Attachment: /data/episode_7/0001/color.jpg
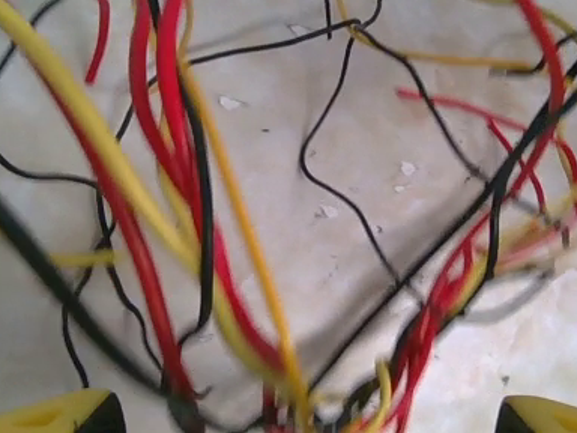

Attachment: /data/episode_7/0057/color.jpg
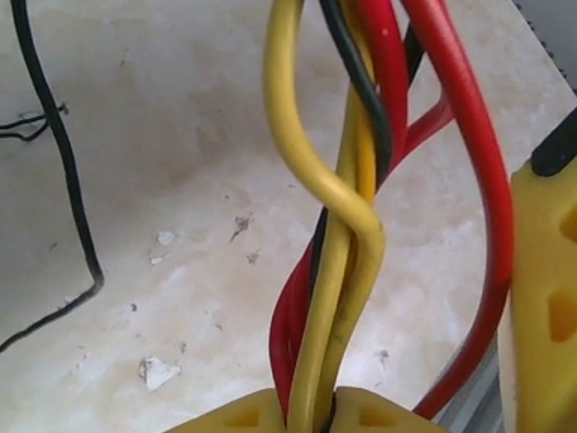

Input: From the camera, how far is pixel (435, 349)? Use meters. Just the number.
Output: 0.324
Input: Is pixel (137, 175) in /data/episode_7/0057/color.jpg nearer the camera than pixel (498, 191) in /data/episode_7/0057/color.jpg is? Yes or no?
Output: No
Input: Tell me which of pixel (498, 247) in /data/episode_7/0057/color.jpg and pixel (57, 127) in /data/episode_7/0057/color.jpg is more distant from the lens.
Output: pixel (57, 127) in /data/episode_7/0057/color.jpg
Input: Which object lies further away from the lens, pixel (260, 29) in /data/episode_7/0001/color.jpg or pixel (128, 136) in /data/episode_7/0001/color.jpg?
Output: pixel (260, 29) in /data/episode_7/0001/color.jpg
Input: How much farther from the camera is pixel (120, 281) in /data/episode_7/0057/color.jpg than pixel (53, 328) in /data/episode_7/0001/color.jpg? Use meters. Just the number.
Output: 0.076
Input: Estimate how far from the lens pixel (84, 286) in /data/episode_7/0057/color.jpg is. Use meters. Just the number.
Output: 0.233
